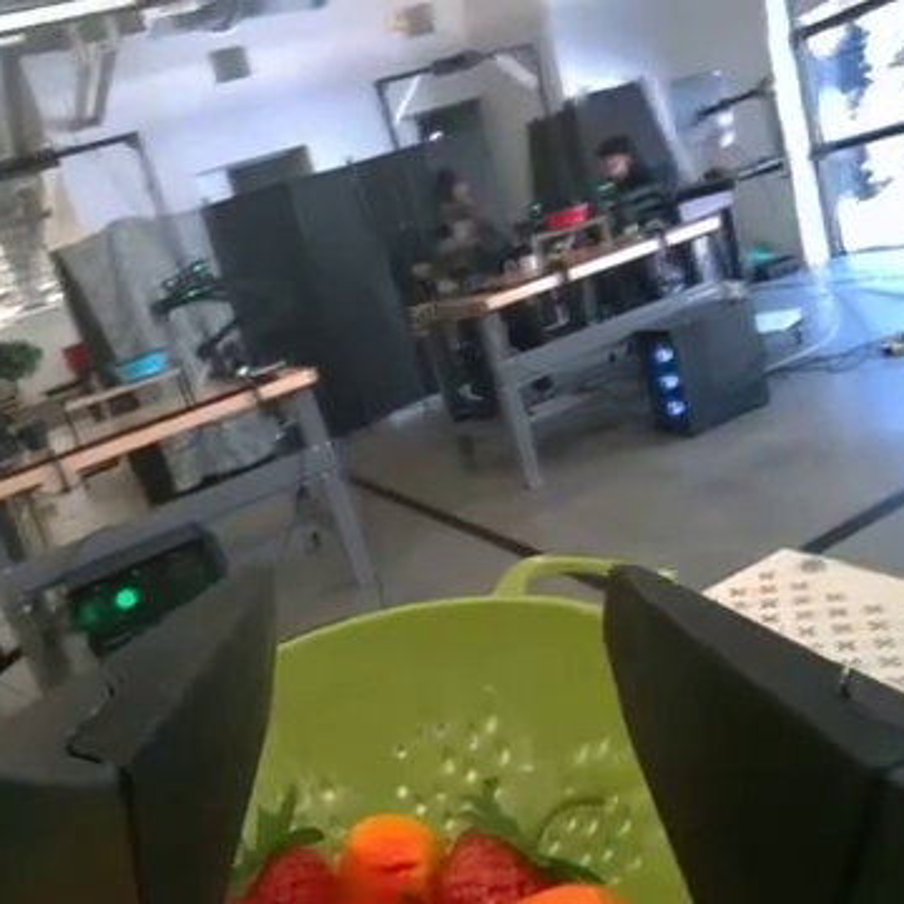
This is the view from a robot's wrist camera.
1. How far forward must the end effector still travel before its fingertips come level with the small round orange fruit at (x=390, y=850)?
4.7 cm from the fingertips.
2. In the wrist image, what vertical offset does the small round orange fruit at (x=390, y=850) have from the end effector's pointing axis?
Around 9.1 cm down, I think.
3. sideways move needed to align with the small round orange fruit at (x=390, y=850)?
Best guess: 0.8 cm to the left.
